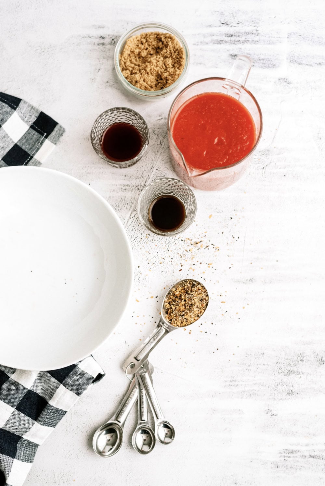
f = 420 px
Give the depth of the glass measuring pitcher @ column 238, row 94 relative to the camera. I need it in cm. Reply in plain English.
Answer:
The glass measuring pitcher @ column 238, row 94 sits 36.5 centimeters from the camera.
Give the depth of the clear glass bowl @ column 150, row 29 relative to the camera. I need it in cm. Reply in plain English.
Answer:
The clear glass bowl @ column 150, row 29 sits 39.2 centimeters from the camera.
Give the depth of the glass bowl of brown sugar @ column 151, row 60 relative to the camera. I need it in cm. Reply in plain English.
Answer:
The glass bowl of brown sugar @ column 151, row 60 sits 38.0 centimeters from the camera.
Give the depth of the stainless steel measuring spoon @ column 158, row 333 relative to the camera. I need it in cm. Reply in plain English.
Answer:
The stainless steel measuring spoon @ column 158, row 333 sits 39.1 centimeters from the camera.
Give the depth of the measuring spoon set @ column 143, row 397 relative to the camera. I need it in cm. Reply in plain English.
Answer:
The measuring spoon set @ column 143, row 397 sits 39.4 centimeters from the camera.
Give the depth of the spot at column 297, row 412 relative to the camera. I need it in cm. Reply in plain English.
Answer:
The spot at column 297, row 412 sits 40.6 centimeters from the camera.
